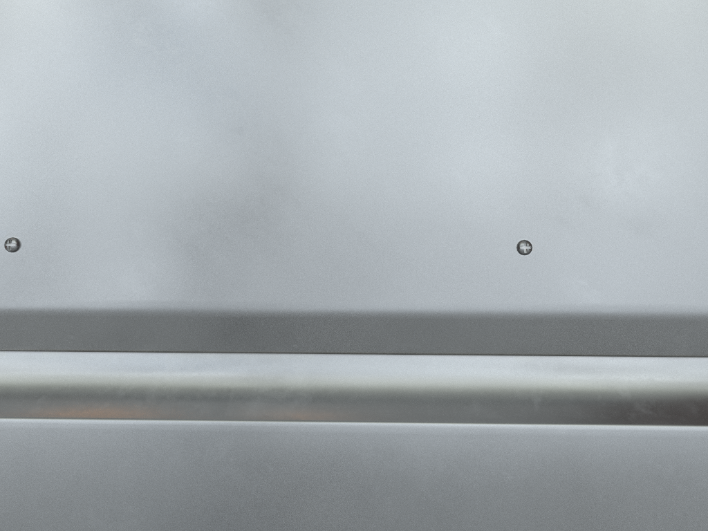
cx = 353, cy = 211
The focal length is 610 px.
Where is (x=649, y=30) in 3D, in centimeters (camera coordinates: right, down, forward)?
(17, -10, 35)

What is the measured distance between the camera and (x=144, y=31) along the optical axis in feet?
1.15

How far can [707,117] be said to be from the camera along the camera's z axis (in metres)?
0.34

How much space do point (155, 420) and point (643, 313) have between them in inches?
10.5

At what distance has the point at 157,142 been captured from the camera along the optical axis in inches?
13.6

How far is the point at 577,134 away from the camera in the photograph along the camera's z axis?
1.12 ft

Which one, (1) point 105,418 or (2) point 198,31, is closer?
(1) point 105,418

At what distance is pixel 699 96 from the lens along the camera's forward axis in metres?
0.34

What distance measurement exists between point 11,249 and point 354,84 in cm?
21

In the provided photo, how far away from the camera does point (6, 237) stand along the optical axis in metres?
0.34

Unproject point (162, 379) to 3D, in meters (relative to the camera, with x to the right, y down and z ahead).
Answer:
(-0.11, 0.09, 0.34)

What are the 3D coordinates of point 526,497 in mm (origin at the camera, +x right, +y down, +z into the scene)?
(88, 147, 313)

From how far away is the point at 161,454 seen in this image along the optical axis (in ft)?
1.05

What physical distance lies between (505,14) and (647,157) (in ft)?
0.37

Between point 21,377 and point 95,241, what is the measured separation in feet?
0.28

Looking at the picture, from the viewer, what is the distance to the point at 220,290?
34cm

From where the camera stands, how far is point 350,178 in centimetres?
34

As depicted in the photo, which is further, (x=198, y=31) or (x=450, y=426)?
(x=198, y=31)

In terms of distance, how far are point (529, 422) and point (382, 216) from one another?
13cm

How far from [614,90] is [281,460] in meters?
0.27

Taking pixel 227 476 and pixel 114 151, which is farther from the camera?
pixel 114 151
